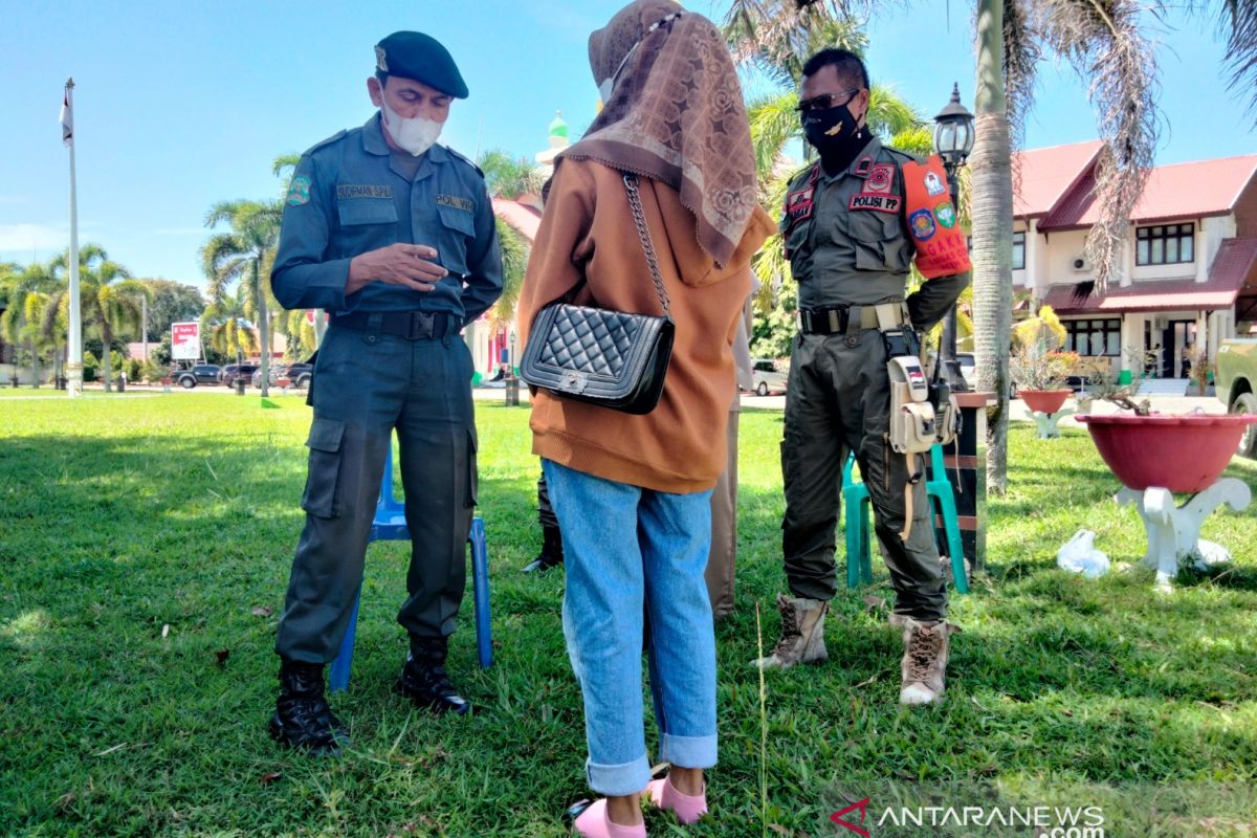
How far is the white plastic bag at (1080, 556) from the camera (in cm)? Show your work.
Opposite edges: (1056, 560), (1110, 561)
Real size ≈ 28.4 cm
Apparent size = √((1110 - 1056)² + (561 - 560)²) = 54 px
Focal length ≈ 890 px
Distance from the camera = focal length × real size / apparent size = 890 × 28.4 / 54 = 468.1 cm
